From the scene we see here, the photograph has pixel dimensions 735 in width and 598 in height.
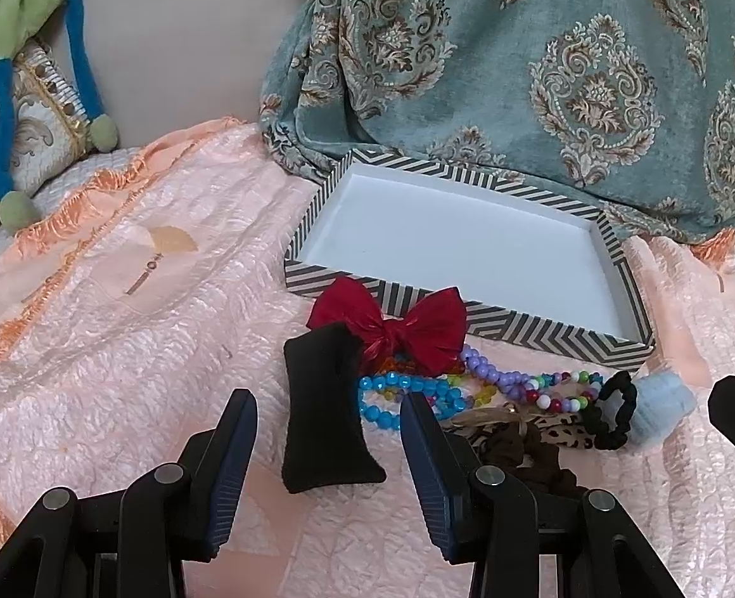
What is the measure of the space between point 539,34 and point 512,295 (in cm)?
38.4

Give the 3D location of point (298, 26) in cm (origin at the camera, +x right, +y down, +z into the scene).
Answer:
(-8.4, -37.6, 43.8)

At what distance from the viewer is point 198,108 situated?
585 mm

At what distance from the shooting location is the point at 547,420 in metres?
0.238

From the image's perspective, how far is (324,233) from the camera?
387 millimetres

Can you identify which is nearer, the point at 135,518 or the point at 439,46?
the point at 135,518

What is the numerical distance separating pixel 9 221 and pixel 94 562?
53.8cm

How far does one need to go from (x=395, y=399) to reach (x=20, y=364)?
31.5 centimetres

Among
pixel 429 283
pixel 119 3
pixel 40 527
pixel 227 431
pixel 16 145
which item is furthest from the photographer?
pixel 119 3

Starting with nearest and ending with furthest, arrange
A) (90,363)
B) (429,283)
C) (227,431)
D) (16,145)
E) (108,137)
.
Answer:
(227,431)
(90,363)
(429,283)
(16,145)
(108,137)

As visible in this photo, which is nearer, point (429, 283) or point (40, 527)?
point (40, 527)

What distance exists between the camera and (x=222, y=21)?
48.2 cm

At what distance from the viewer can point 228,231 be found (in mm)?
391

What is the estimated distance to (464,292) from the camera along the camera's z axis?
1.131 ft

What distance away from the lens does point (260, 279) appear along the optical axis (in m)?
0.319

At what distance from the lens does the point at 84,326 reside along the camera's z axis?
10.56 inches

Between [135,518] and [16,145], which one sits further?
[16,145]

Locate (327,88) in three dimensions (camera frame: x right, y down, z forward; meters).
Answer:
(-0.047, -0.280, 0.465)

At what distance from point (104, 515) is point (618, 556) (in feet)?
0.354

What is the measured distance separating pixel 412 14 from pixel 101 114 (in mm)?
603

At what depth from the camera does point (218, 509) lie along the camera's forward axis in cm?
6.9

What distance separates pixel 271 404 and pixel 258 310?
0.089 m

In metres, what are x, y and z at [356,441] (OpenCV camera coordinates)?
(-0.005, 0.081, 0.213)
